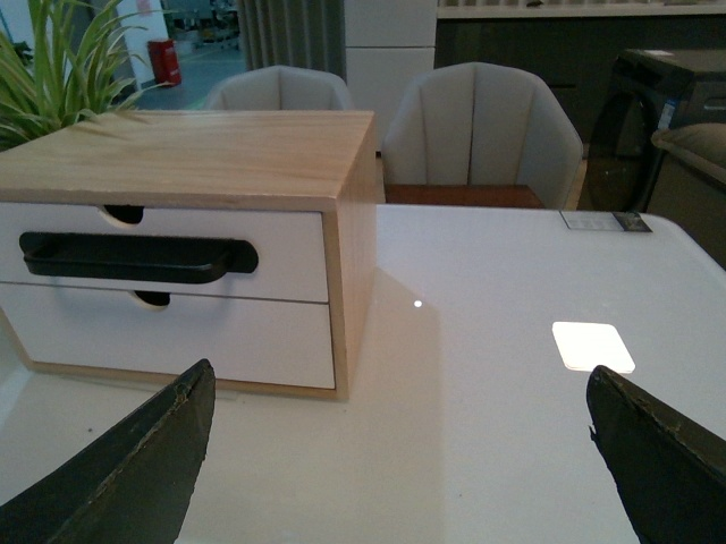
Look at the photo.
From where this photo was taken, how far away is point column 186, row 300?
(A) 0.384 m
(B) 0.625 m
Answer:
A
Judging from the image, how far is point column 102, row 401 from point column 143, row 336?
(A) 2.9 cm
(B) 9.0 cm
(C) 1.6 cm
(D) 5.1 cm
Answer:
B
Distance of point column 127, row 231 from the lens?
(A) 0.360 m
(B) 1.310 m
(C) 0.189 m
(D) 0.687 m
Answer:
A
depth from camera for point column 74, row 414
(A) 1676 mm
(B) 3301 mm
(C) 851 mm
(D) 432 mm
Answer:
D
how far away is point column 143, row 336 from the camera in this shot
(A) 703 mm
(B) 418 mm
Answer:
B
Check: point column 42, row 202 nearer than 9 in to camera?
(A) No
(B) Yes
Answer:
A
